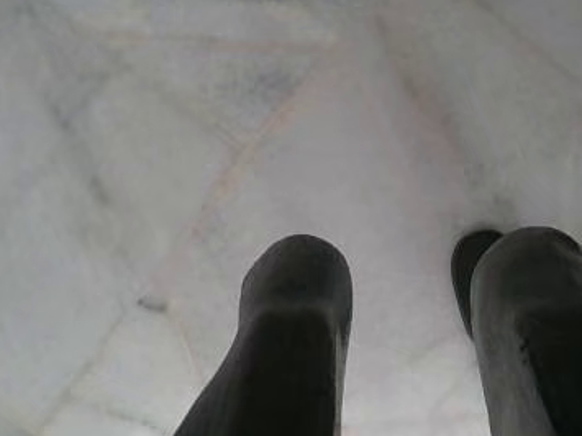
what is distance of the floor located at (82, 95) to the camera
Roughly 66.6 cm.
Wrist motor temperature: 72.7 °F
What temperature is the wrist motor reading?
72.7 °F
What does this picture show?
Two dark, rounded gripper fingers reach in from the bottom edge over a pale, marbled stone floor with faint veins and seams.
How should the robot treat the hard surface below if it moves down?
Descend slowly and touch it gently.
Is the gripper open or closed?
It's open.
